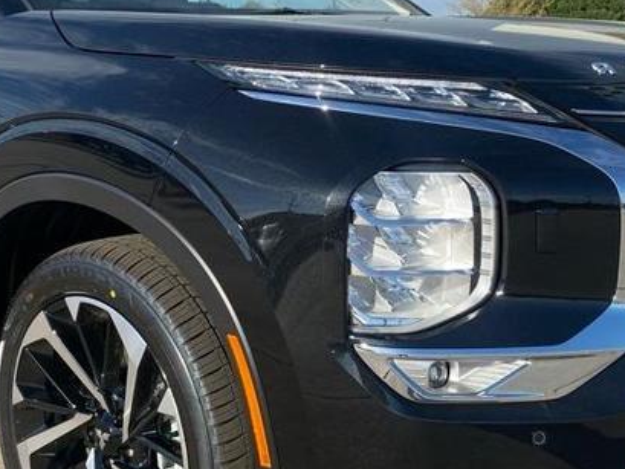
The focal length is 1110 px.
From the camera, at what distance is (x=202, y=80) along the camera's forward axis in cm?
220

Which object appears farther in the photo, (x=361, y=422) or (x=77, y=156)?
(x=77, y=156)

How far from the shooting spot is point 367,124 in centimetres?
200

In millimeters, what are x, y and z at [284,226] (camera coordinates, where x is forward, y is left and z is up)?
(2009, 50, 14)

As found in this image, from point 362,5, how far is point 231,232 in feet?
5.33

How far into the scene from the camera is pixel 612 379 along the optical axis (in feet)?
6.45

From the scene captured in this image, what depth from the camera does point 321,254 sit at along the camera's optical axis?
1.98 m

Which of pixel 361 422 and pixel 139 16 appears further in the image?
pixel 139 16

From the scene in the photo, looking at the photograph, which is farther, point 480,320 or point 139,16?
point 139,16

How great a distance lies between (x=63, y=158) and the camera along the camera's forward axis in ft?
7.78

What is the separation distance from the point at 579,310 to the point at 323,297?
1.47 feet

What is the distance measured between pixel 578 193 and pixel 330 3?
63.7 inches

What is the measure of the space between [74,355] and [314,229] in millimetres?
762

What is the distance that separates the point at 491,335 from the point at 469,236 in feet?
0.57

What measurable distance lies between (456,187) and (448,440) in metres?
0.44

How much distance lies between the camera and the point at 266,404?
207 centimetres

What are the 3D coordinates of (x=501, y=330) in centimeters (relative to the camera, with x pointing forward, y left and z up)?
(194, -32, -17)

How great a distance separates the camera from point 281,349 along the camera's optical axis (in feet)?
6.65

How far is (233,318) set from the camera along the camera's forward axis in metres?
2.09

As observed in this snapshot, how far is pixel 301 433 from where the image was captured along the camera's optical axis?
6.68 ft

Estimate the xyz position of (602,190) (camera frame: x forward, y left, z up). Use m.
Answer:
(1.98, -0.51, 0.08)
